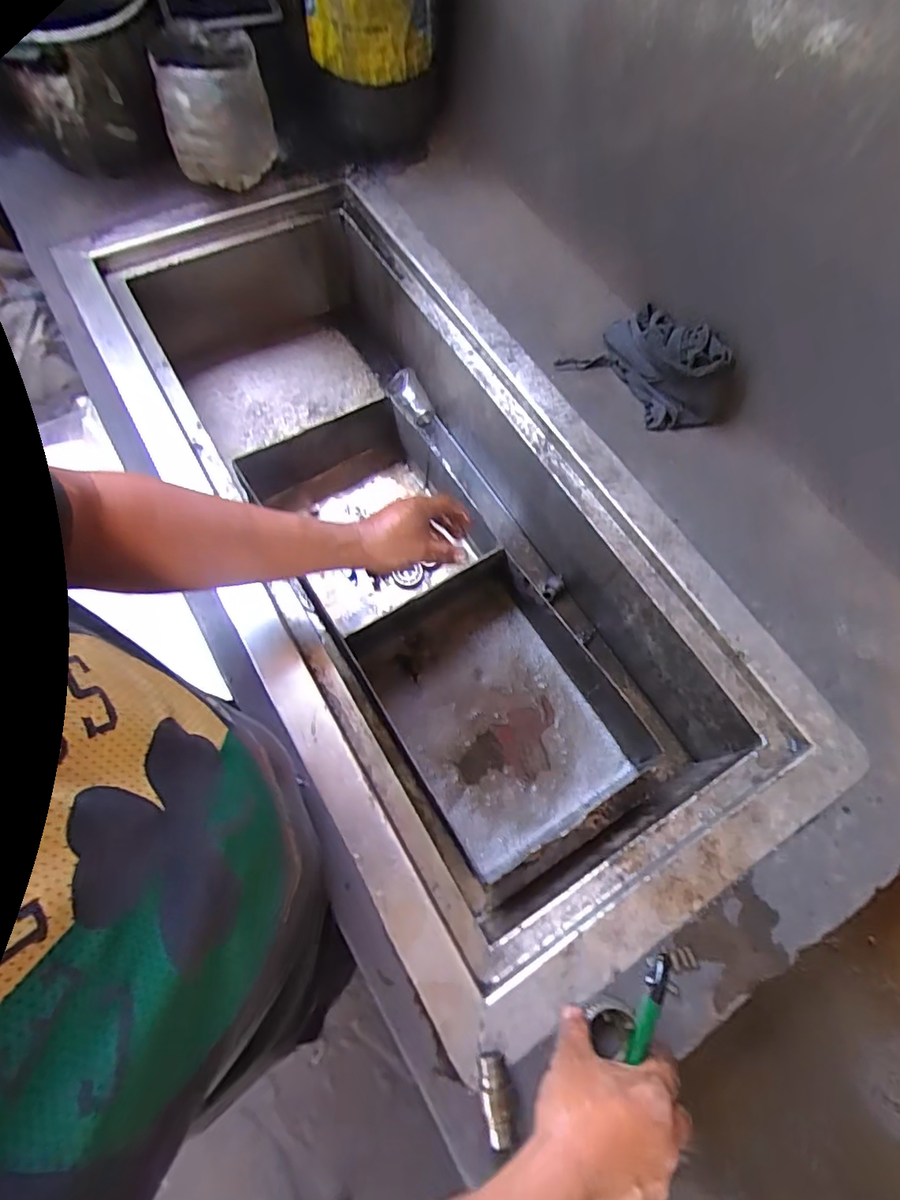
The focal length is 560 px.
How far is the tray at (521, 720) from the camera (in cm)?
76.6
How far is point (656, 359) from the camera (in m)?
0.718
